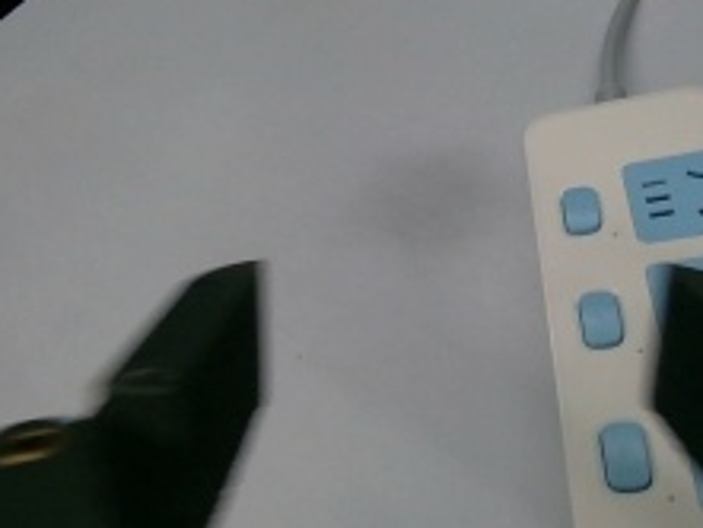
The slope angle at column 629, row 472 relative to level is 1°.
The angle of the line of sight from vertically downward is 39°.
